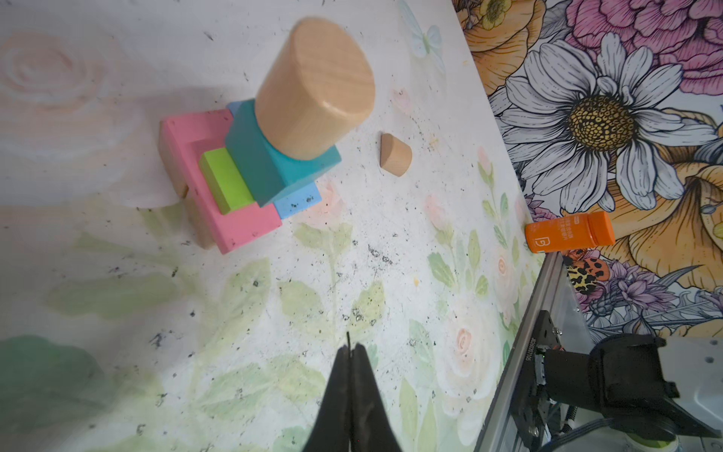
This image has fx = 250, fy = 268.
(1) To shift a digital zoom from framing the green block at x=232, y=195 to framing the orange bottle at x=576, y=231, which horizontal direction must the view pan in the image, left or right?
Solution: right
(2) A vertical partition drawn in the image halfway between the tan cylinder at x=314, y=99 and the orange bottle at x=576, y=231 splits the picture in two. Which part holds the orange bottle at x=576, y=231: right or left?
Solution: right
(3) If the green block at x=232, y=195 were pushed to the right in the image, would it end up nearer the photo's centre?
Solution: yes
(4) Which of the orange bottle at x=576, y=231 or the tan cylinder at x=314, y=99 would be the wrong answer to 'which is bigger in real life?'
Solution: the tan cylinder
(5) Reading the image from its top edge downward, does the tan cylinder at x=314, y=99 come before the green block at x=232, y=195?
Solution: yes
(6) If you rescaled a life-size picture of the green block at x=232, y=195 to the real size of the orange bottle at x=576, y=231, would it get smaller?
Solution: no
